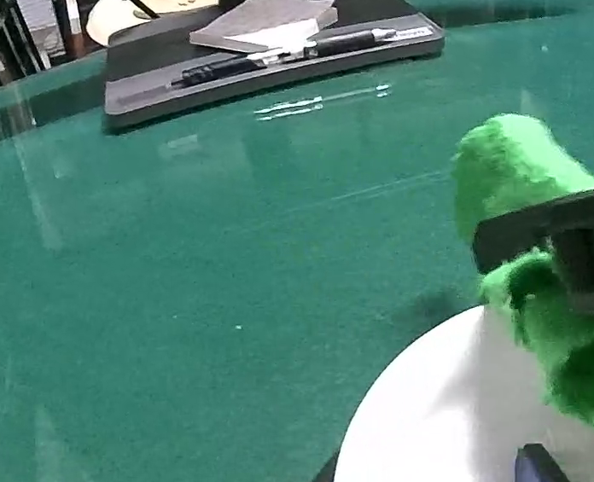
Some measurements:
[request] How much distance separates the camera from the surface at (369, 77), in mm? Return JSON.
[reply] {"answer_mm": 377}
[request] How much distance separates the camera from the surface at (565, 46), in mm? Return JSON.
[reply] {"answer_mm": 394}
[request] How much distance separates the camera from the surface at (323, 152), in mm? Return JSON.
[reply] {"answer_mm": 314}
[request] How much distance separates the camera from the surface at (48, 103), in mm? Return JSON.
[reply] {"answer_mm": 431}
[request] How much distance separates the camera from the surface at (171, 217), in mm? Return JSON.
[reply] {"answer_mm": 289}
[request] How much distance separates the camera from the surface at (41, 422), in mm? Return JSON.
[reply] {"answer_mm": 207}
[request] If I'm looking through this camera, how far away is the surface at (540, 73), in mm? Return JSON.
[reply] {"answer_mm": 360}
